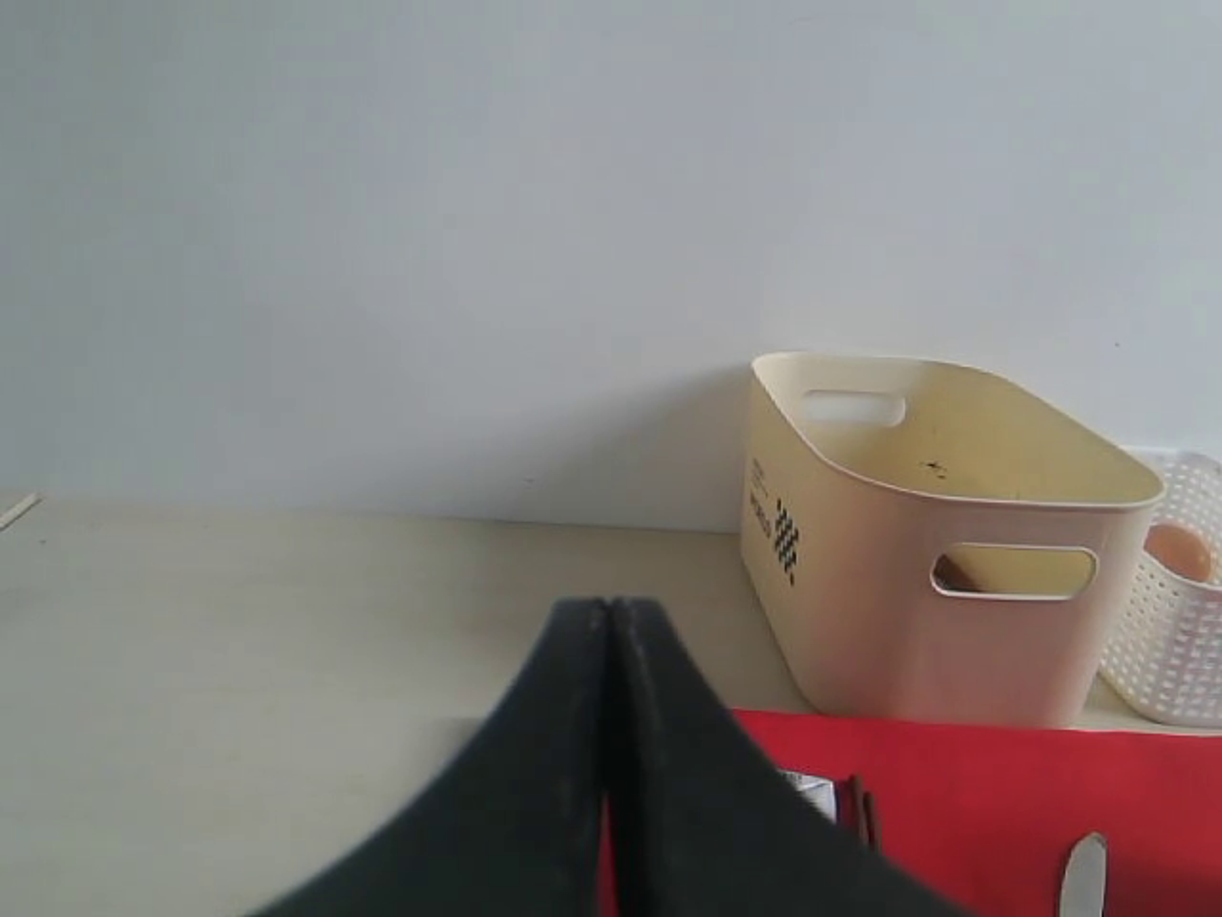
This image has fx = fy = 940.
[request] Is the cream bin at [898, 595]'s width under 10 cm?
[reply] No.
